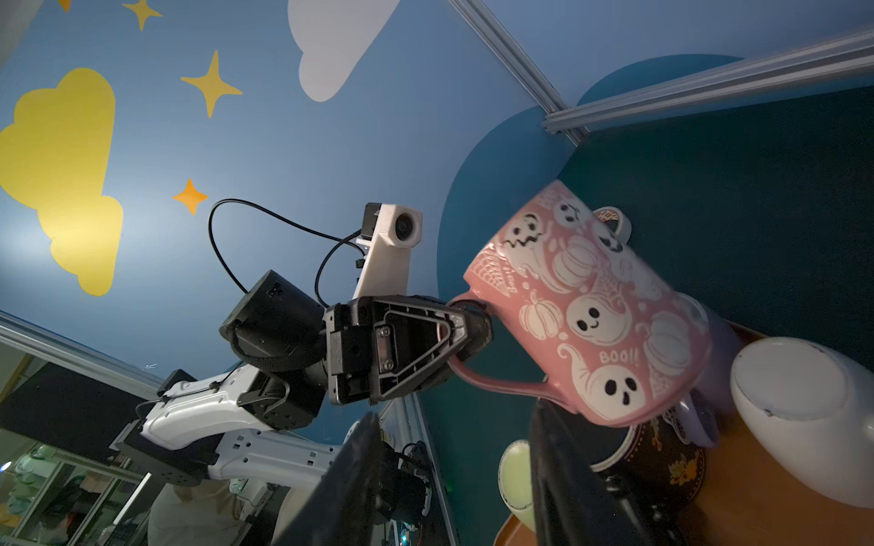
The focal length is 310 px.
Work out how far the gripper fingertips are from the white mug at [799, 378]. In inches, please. 9.9 inches
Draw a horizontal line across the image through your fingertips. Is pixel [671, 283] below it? No
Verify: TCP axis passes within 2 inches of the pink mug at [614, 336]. No
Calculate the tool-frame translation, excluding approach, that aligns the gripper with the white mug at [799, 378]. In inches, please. Right 9.0 inches, down 2.6 inches
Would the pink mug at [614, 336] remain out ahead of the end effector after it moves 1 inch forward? Yes
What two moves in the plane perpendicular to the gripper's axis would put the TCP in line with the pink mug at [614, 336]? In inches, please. Right 3.6 inches, down 0.8 inches
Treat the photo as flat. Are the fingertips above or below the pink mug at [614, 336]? Below
